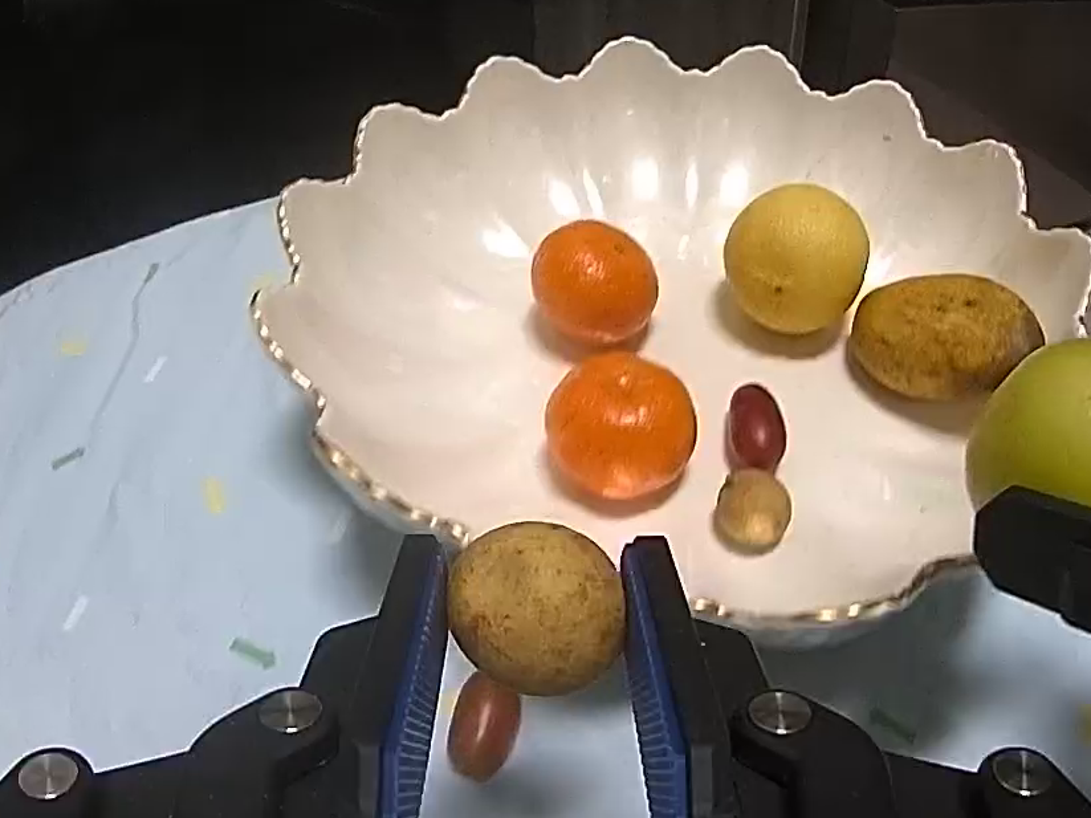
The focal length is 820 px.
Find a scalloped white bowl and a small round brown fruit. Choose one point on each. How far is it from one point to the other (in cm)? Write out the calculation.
Scalloped white bowl: at (420, 353), depth ≈ 29.4 cm
Small round brown fruit: at (752, 515), depth ≈ 22.5 cm
Offset across the image ≈ 11.3 cm
Depth offset = 29.4 - 22.5 = 6.9 cm
Distance = √(offset across the image² + depth offset²) = √(11.3² + 6.9²) = 13.2 cm
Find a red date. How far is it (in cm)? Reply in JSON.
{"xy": [752, 412], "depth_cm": 25.5}
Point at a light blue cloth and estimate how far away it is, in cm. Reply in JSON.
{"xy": [74, 526], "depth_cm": 25.5}
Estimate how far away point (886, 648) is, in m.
0.215
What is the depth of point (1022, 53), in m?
0.834
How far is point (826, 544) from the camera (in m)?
0.232
